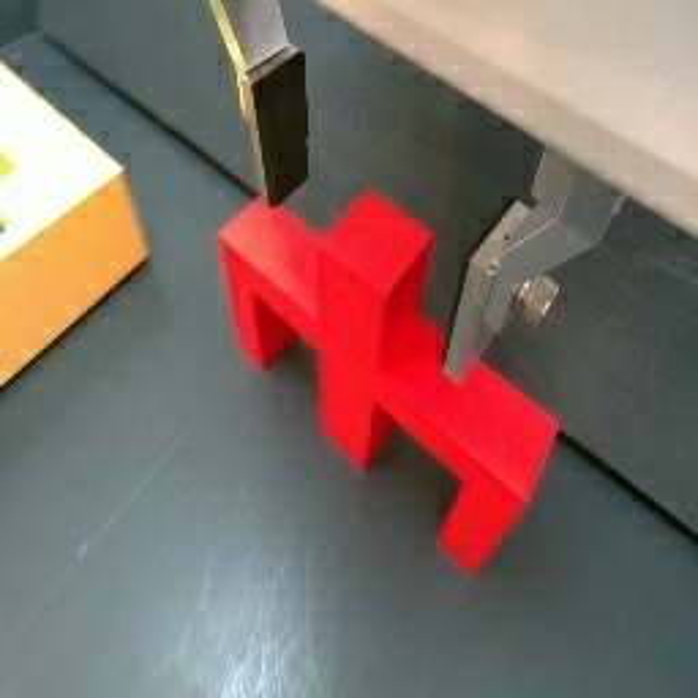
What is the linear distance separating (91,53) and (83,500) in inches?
12.78

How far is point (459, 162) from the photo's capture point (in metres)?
0.239

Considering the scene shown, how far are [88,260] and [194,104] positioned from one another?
0.135m

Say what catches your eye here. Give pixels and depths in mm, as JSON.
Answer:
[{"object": "board", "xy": [47, 233], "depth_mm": 220}]

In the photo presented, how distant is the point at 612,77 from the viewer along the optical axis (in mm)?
58

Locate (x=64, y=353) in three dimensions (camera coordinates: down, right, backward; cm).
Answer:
(0.2, -16.3, -24.8)

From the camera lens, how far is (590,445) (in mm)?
218

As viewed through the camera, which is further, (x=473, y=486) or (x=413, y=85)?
(x=413, y=85)

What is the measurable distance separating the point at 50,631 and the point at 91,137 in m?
0.285

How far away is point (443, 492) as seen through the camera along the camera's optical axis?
0.216m

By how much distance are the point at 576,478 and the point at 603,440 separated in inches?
0.79

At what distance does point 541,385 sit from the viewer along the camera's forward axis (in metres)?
0.227

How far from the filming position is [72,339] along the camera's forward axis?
25.2cm

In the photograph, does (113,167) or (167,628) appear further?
(113,167)

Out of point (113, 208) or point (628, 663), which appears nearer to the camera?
point (628, 663)

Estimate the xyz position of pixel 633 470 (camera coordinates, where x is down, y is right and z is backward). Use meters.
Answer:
(0.046, 0.146, -0.211)

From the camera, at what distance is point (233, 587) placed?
0.632 ft

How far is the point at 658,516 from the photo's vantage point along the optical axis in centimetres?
21.3
